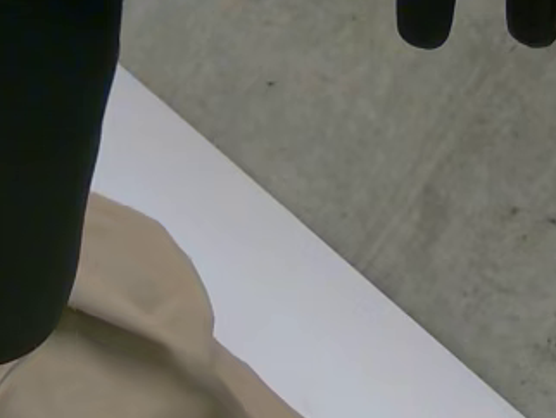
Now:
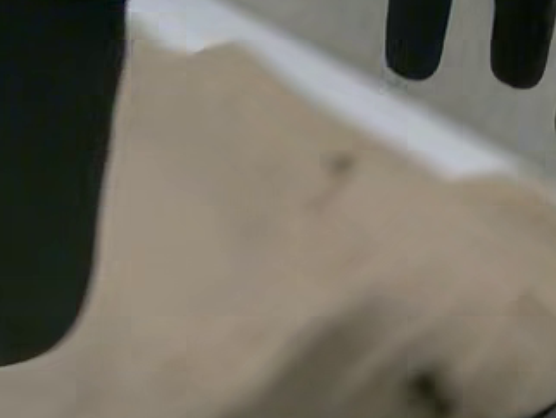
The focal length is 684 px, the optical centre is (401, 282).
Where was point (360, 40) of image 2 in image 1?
[360, 228]
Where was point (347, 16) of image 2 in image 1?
[353, 204]
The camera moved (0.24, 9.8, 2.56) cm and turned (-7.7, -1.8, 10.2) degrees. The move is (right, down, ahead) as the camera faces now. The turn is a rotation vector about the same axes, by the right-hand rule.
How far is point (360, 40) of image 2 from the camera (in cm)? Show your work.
Match in image 1: (360, 228)
Lens distortion: small
Without the rotation = (360, 228) rotated by (7.7, 1.8, -10.2) degrees = (364, 141)
Shift in y = 141 - 40 = 101 px
Pixels from centre = 141 - 282 = -141 px
Depth = (focal length × move down - pixels from centre × move ahead) / shift = (684 × 9.8 - (-141) × 2.56) / 101 = (6703.2 - (-360.96)) / 101 = 7064.16 / 101 = 69.9 cm
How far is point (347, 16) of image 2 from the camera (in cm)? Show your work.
Match in image 1: (353, 204)
Lens distortion: small
Without the rotation = (353, 204) rotated by (7.7, 1.8, -10.2) degrees = (352, 118)
Shift in y = 118 - 16 = 102 px
Pixels from centre = 118 - 282 = -164 px
Depth = (focal length × move down - pixels from centre × move ahead) / shift = (684 × 9.8 - (-164) × 2.56) / 102 = (6703.2 - (-419.84)) / 102 = 7123.04 / 102 = 69.8 cm
